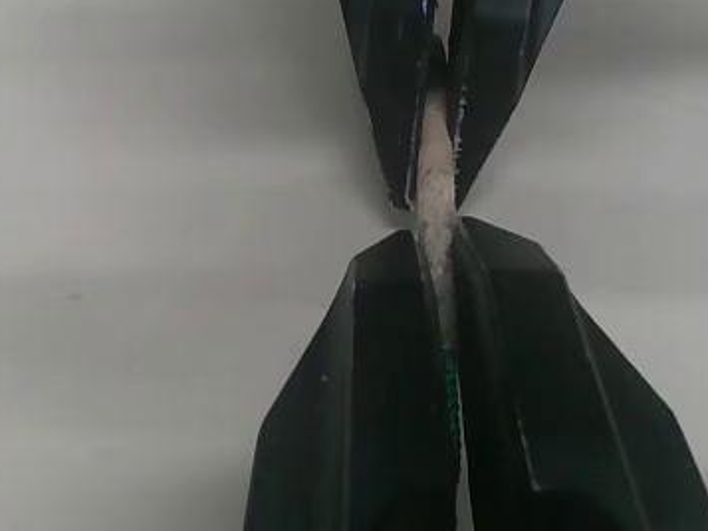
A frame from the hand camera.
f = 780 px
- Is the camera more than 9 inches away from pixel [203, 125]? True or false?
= False.
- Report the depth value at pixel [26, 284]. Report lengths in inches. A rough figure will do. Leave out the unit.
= 4
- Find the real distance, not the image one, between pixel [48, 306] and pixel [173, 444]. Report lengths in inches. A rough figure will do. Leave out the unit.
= 1
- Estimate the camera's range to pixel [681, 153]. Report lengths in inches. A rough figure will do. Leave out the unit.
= 5
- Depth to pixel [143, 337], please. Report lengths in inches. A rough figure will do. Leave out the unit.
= 4
